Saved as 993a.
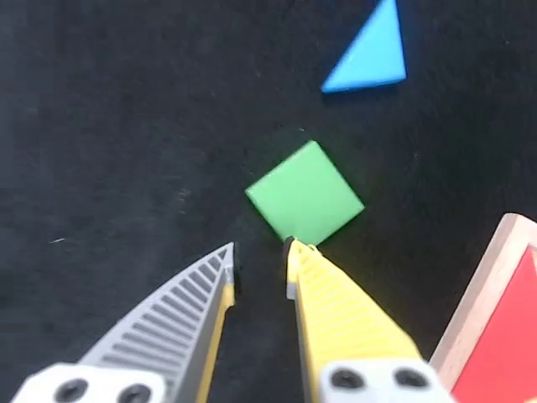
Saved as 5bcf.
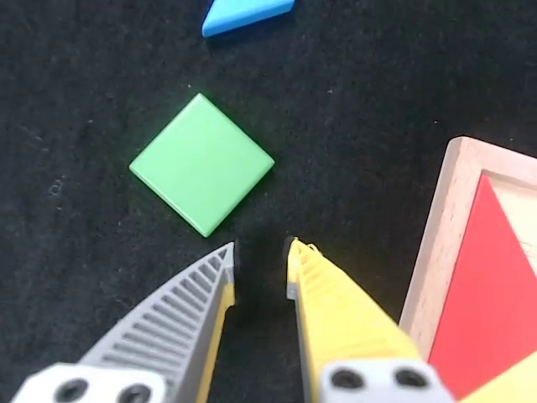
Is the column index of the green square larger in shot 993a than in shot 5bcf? yes
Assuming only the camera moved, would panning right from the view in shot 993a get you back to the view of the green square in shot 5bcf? yes
